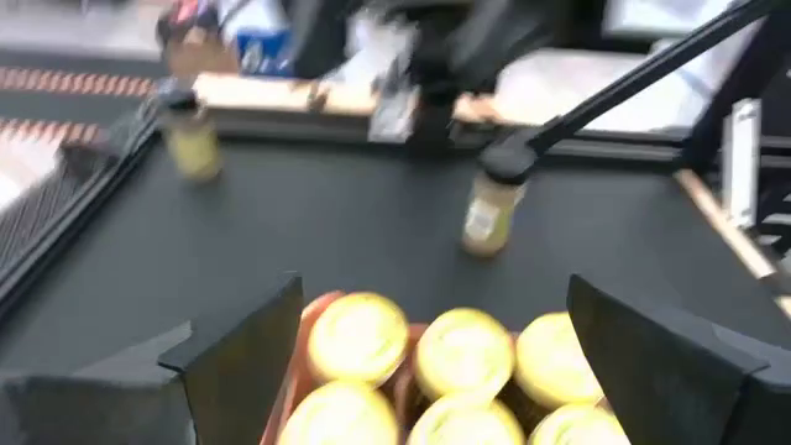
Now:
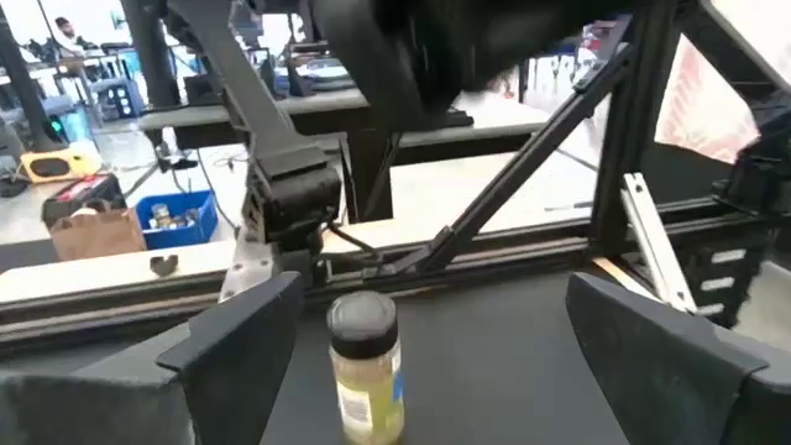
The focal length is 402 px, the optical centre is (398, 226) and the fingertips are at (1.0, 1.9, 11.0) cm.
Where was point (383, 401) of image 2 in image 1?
[503, 219]
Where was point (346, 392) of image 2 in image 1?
[480, 208]
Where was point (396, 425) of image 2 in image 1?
[502, 239]
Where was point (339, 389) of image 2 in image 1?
[470, 208]
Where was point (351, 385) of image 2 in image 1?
[485, 203]
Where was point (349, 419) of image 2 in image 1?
[473, 227]
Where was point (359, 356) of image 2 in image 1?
[500, 185]
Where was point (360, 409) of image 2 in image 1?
[485, 222]
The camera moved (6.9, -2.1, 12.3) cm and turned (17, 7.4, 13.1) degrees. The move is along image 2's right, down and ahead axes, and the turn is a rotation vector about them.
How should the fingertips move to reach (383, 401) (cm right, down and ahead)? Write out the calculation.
In image 1: (503, 219)
Lens distortion: small
Without the rotation = (503, 219) rotated by (-17, -7.4, -13.1) degrees = (461, 321)
Parallax in y = 321 − 401 = -80 px
Pixels from centre = 321 − 226 = 95 px
Depth = (focal length × move down − pixels from centre × move ahead) / parallax = (402 × (-2.1) − 95 × 12.3) / (-80) = (-844.2 − 1168.5) / (-80) = -2012.7 / (-80) = 25.2 cm
Right of the camera = (x − centre x) × depth / focal length = (383 − 398) × 25.2 / 402 = -0.9 cm
Down from the camera = (y − centre y) × depth / focal length = (401 − 226) × 25.2 / 402 = 11.0 cm
From the fingertips = (right, down, depth) − fingertips = (-0.9, 11.0, 25.2) − (1.0, 1.9, 11.0) = (-1.9, 9.1, 14.2) cm
Between the fingers? no
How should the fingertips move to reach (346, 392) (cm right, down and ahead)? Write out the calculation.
In image 1: (480, 208)
Lens distortion: small
Without the rotation = (480, 208) rotated by (-17, -7.4, -13.1) degrees = (436, 315)
Parallax in x = 436 − 346 = 90 px
Pixels from centre = 436 − 398 = 38 px
Depth = (focal length × move right − pixels from centre × move ahead) / parallax = (402 × 6.9 − 38 × 12.3) / 90 = (2773.8 − 467.4) / 90 = 2306.4 / 90 = 25.6 cm
Right of the camera = (x − centre x) × depth / focal length = (346 − 398) × 25.6 / 402 = -3.3 cm
Down from the camera = (y − centre y) × depth / focal length = (392 − 226) × 25.6 / 402 = 10.6 cm
From the fingertips = (right, down, depth) − fingertips = (-3.3, 10.6, 25.6) − (1.0, 1.9, 11.0) = (-4.3, 8.7, 14.6) cm
Between the fingers? no
